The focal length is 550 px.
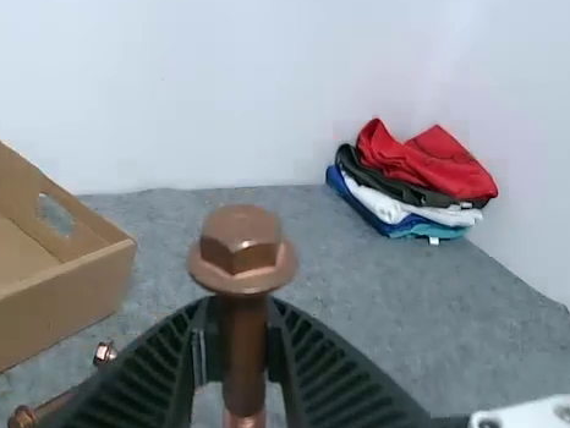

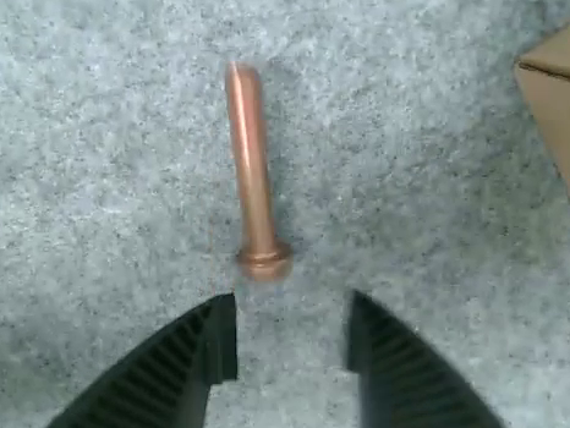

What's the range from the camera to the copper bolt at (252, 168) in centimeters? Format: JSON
{"result_cm": 18.0}
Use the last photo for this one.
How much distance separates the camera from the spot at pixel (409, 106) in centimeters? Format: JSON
{"result_cm": 18.7}
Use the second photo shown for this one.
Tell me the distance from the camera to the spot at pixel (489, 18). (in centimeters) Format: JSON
{"result_cm": 17.9}
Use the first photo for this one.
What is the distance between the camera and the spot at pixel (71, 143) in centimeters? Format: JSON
{"result_cm": 52.3}
